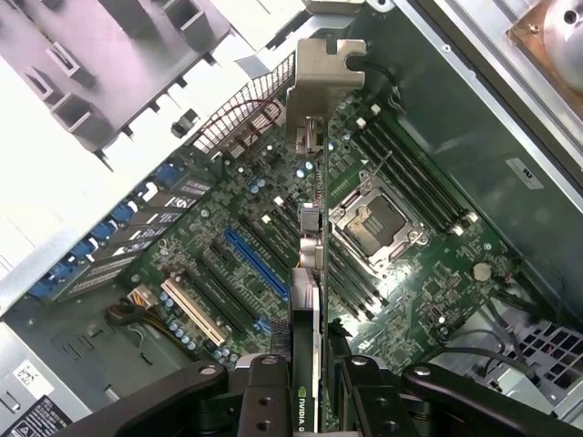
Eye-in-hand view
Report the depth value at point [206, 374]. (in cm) 10.0 cm
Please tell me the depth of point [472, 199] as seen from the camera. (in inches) 14.5 in
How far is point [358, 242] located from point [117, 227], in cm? 22.7 cm
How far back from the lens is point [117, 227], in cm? 26.3 cm
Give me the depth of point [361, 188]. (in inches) 14.6 in
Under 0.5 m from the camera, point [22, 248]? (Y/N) Y
